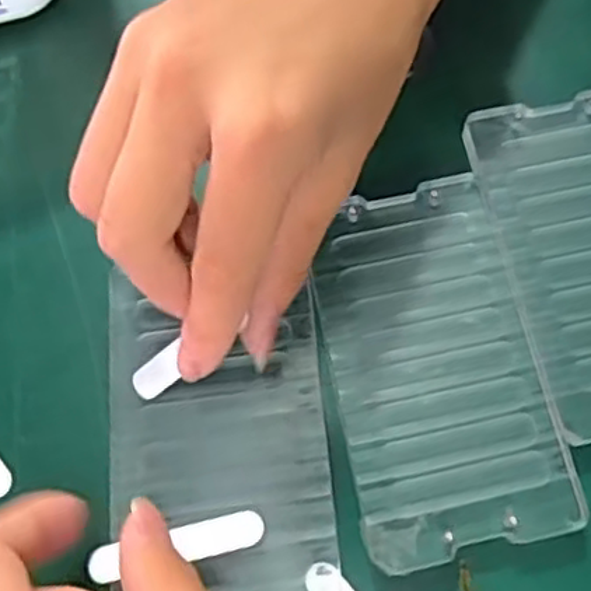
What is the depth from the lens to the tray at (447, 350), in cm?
27.1
